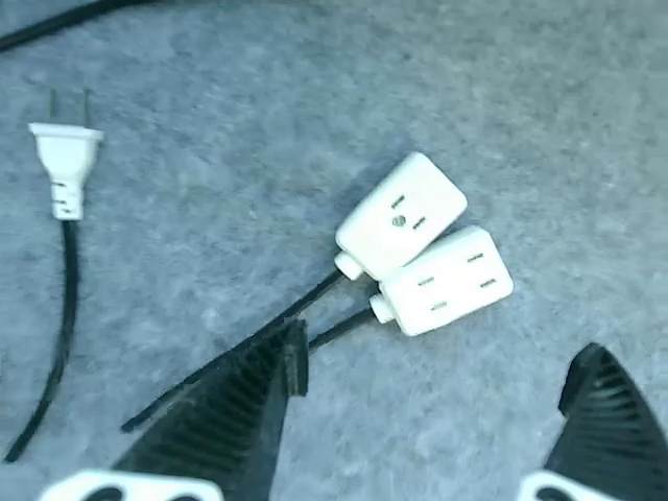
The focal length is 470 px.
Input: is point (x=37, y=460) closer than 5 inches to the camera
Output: no
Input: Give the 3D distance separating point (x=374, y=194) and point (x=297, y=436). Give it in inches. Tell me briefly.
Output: Point (x=374, y=194) and point (x=297, y=436) are 4.7 inches apart.
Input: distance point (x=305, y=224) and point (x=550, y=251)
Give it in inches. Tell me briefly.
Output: The distance of point (x=305, y=224) from point (x=550, y=251) is about 4.2 inches.
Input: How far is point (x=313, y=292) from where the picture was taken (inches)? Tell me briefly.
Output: Point (x=313, y=292) lies at roughly 8.1 inches from the camera.
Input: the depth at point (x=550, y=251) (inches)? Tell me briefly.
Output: Point (x=550, y=251) sits 8.1 inches from the camera.
